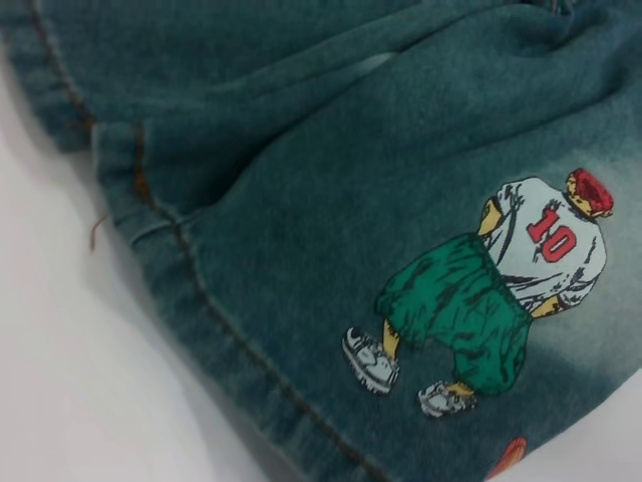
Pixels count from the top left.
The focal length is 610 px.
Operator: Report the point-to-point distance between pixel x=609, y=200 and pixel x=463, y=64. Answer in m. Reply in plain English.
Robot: The 3D distance between pixel x=609, y=200 and pixel x=463, y=64 comes to 0.101 m.
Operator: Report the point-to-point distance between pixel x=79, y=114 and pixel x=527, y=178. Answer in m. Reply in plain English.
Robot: The 3D distance between pixel x=79, y=114 and pixel x=527, y=178 comes to 0.194 m.
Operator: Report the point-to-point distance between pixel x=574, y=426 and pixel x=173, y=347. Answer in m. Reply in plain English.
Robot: The 3D distance between pixel x=574, y=426 and pixel x=173, y=347 comes to 0.172 m.
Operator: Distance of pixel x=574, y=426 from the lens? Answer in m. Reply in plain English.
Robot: Pixel x=574, y=426 lies at roughly 0.260 m from the camera.
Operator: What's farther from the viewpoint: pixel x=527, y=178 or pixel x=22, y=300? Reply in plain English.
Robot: Between pixel x=527, y=178 and pixel x=22, y=300, the object deeper in the scene is pixel x=527, y=178.
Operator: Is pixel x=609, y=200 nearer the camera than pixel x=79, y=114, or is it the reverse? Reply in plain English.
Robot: Of pixel x=79, y=114 and pixel x=609, y=200, the one nearer the lens is pixel x=79, y=114.
